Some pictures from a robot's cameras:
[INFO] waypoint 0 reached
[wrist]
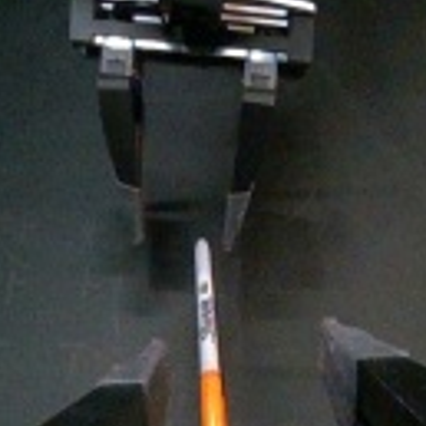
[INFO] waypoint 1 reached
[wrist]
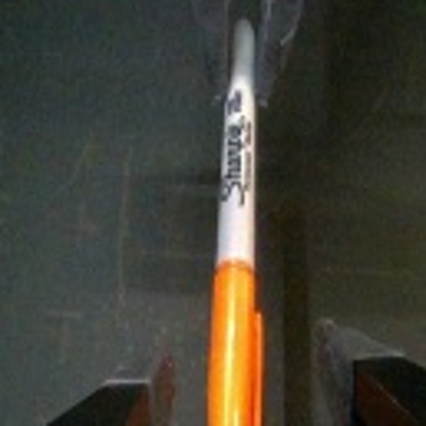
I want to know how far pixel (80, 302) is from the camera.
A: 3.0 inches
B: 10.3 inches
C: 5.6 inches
B: 10.3 inches
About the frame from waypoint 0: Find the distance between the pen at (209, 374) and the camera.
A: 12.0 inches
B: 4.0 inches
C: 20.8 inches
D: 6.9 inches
A: 12.0 inches
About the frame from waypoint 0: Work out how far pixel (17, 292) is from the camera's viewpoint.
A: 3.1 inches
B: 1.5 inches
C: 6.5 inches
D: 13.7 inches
D: 13.7 inches
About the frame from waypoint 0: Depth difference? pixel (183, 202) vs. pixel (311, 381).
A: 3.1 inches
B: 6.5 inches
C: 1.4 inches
A: 3.1 inches
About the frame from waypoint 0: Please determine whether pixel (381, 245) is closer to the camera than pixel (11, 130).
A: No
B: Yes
B: Yes
